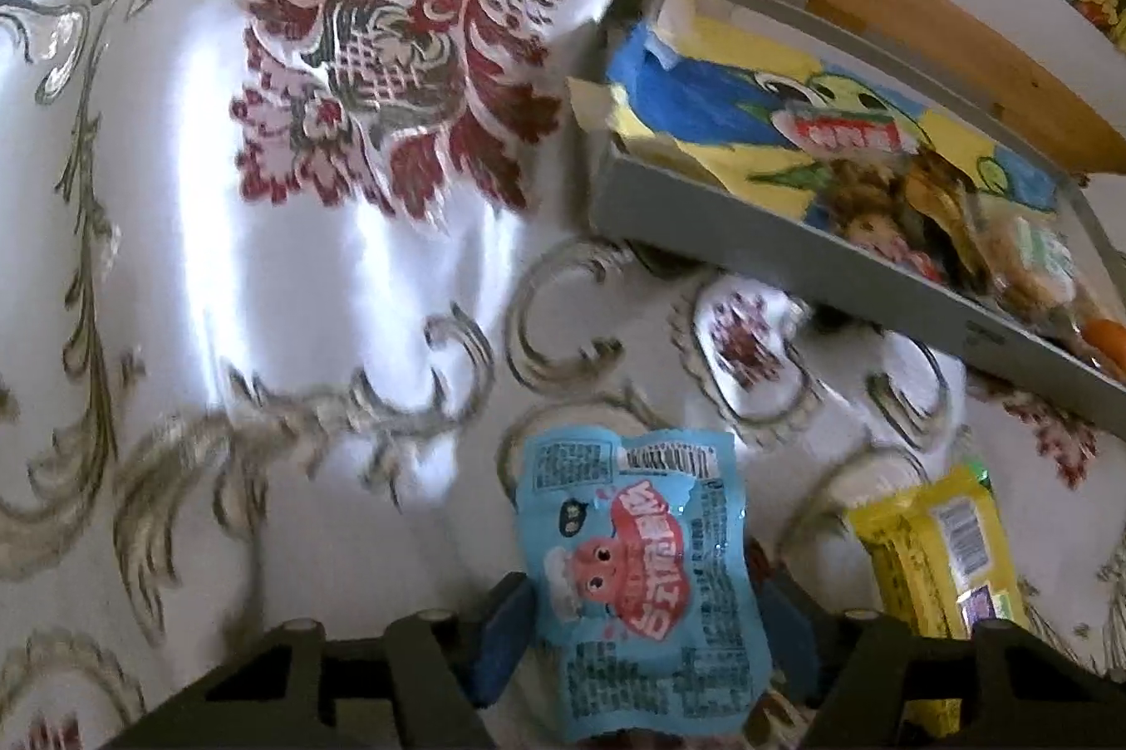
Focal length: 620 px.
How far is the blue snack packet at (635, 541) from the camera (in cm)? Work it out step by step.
True size: about 7.2 cm
Edge pixels: (619, 436), (666, 732)
Size in pixels = sqrt((666 - 619)^2 + (732 - 436)^2) = 300 px
Depth = focal length * true size / size in pixels = 620 * 7.2 / 300 = 14.9 cm
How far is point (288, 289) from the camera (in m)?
0.145
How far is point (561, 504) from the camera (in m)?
0.148
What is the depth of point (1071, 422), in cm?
26.6
